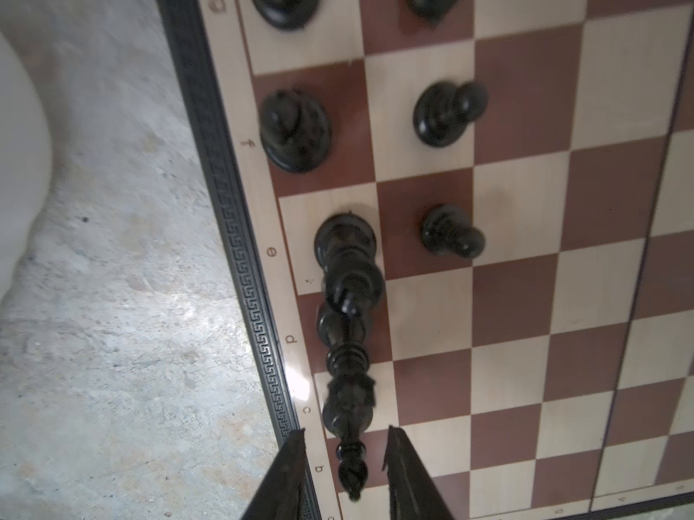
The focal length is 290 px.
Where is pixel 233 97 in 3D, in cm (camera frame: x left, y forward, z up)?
(3.2, 8.5, 4.3)

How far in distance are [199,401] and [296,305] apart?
0.072m

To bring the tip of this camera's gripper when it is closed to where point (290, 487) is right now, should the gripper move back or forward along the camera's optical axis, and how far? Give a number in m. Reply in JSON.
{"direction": "back", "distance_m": 0.027}

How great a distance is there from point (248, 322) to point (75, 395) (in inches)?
3.65

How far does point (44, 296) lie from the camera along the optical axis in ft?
0.369

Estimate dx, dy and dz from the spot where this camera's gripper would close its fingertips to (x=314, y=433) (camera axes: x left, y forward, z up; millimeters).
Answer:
(12, 28, -12)

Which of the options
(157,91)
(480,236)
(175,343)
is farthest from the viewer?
(175,343)

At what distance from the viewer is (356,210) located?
9.6cm

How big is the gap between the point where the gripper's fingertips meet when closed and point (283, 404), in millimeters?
33

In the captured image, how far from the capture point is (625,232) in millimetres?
104

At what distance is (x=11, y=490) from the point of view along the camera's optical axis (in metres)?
0.136

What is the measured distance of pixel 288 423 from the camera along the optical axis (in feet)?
0.382

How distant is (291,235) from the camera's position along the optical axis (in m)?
0.096

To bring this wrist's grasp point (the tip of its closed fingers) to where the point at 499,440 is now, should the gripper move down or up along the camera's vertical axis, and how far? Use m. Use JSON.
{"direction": "down", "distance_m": 0.019}

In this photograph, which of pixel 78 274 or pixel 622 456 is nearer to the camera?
pixel 78 274

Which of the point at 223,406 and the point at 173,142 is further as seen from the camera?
the point at 223,406

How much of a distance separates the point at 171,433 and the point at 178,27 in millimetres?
150

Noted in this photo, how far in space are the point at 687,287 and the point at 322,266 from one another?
13.9 cm

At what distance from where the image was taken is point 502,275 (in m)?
0.105

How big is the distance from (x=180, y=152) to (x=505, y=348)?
0.453ft

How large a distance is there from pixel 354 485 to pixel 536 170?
4.22 inches

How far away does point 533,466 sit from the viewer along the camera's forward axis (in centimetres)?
13.3

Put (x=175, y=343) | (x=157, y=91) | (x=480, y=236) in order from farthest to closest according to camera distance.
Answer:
(x=175, y=343)
(x=157, y=91)
(x=480, y=236)

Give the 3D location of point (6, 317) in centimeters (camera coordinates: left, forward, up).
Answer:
(13.5, 11.4, -2.1)

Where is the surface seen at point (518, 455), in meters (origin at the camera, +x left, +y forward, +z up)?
(-0.079, 0.130, -0.085)

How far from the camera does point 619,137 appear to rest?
96 millimetres
